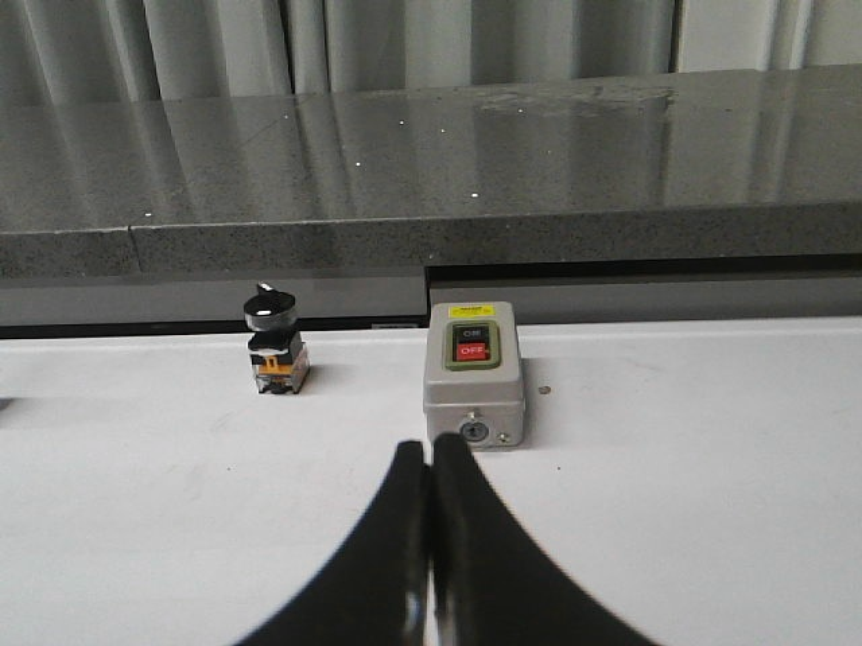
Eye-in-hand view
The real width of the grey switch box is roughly 0.06 metres.
